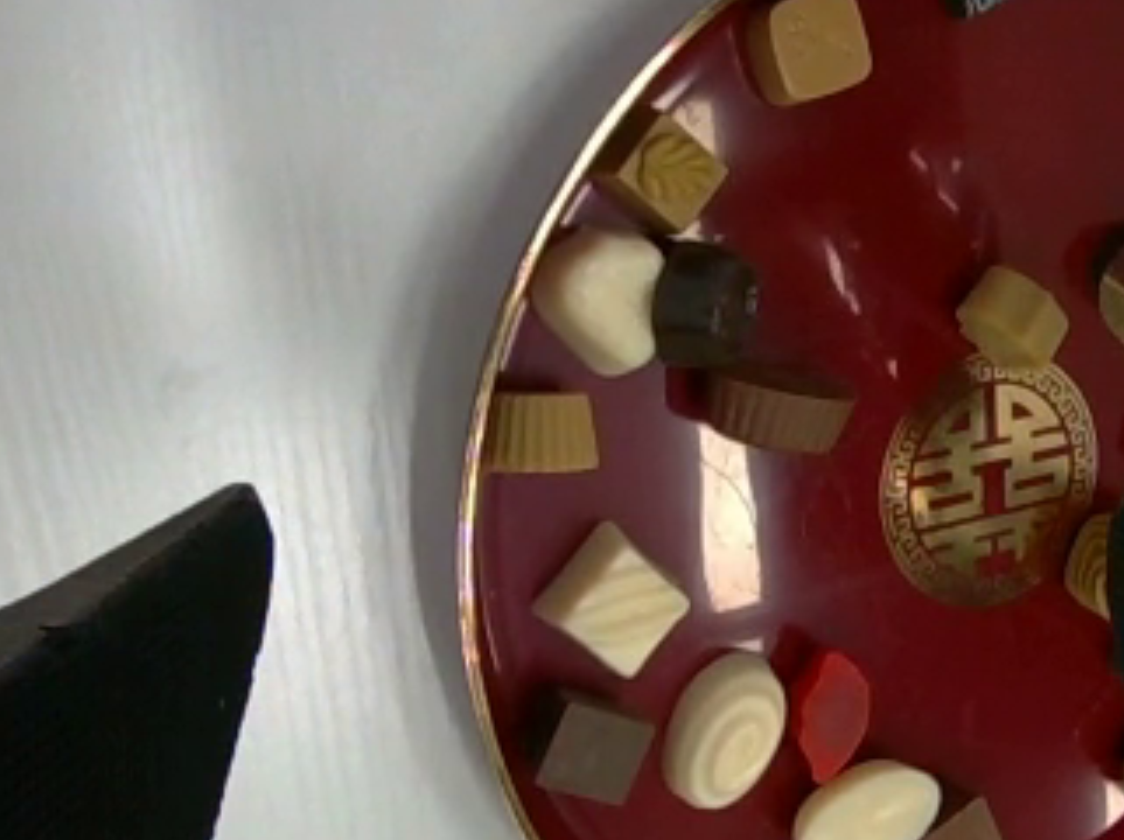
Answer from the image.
Which side edge, left or right, could the gold emblem reach with the shorter sideways trip?
[A] right [B] left
A
Which way does the gold emblem travel if it's shoved inward, toward the photo's middle, right or left?
[A] left [B] right
A
